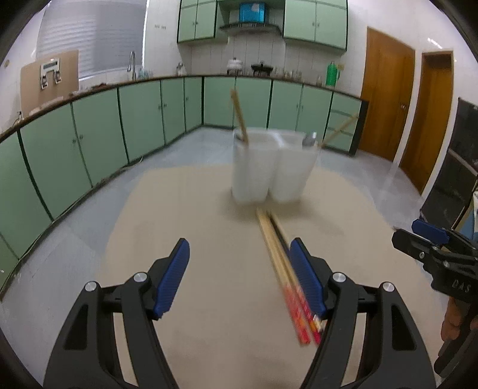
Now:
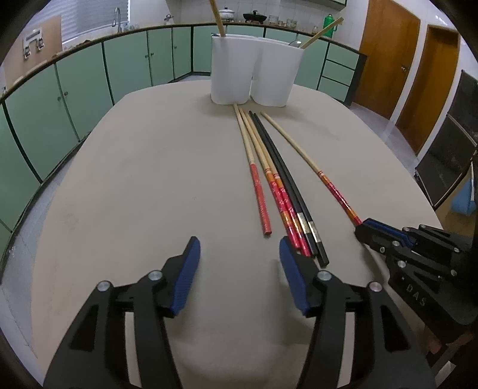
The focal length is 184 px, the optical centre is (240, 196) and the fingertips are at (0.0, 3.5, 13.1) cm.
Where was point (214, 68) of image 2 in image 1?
[237, 171]
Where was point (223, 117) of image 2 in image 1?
[246, 223]
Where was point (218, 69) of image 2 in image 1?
[241, 173]
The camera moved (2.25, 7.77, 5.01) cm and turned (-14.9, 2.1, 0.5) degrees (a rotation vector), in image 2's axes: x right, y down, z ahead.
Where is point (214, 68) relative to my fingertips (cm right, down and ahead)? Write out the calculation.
Match in image 1: (237, 171)
Lens distortion: too large to triangulate
Estimated depth ≈ 21.8 cm
Right of the camera ≈ -3.8 cm
Down from the camera ≈ -18.5 cm
Offset = (right, down, depth) - fingertips = (-3.8, -18.5, 21.8) - (0.0, 3.5, 13.1) = (-3.8, -22.0, 8.7) cm
If I closed now, would that point be between the fingertips? no
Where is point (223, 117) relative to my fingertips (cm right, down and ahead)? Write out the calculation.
Match in image 1: (246, 223)
Lens distortion: too large to triangulate
Estimated depth ≈ 24.5 cm
Right of the camera ≈ -2.4 cm
Down from the camera ≈ -11.2 cm
Offset = (right, down, depth) - fingertips = (-2.4, -11.2, 24.5) - (0.0, 3.5, 13.1) = (-2.4, -14.7, 11.4) cm
If I closed now, would that point be between the fingertips? no
